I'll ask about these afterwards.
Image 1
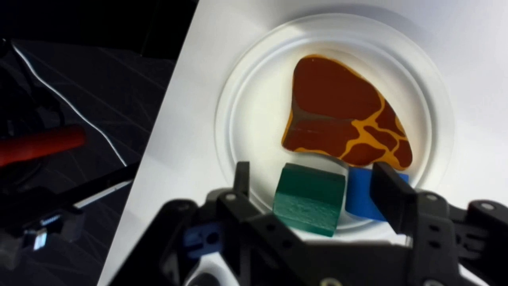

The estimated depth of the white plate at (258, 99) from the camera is 202 millimetres.
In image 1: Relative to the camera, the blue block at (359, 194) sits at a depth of 182 millimetres.
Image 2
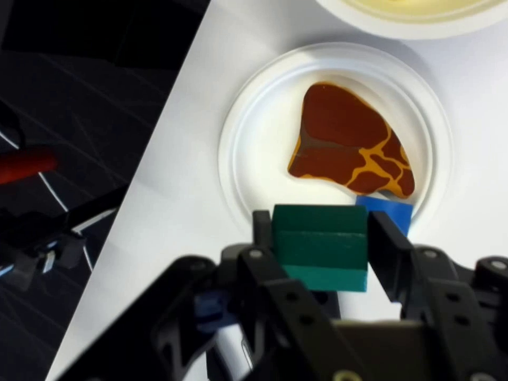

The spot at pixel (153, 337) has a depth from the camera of 88 millimetres.
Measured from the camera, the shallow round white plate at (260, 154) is 270 millimetres away.
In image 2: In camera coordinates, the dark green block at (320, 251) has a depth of 166 millimetres.
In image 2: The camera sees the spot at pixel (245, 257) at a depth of 124 millimetres.
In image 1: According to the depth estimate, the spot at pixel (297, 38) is 179 millimetres from the camera.
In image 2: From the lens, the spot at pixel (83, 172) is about 1140 millimetres away.
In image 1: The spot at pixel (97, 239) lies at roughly 1324 millimetres from the camera.
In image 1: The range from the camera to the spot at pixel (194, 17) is 205 millimetres.
